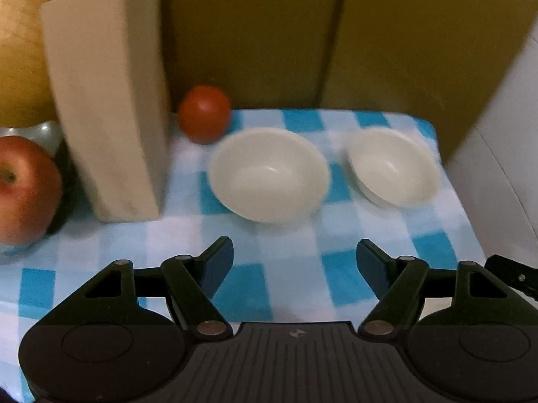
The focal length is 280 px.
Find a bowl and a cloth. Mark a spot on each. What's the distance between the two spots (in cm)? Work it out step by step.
Bowl: at (267, 174), depth: about 31.4 cm
Cloth: at (296, 272), depth: about 25.5 cm
Offset in the image plane: about 9.8 cm
Depth offset = 31.4 - 25.5 = 5.9 cm
Total distance = sqrt(offset in the image plane^2 + depth offset^2) = sqrt(9.8^2 + 5.9^2) = 11.4 cm
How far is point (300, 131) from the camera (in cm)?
37.4
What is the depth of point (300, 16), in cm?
29.4
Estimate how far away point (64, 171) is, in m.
0.18
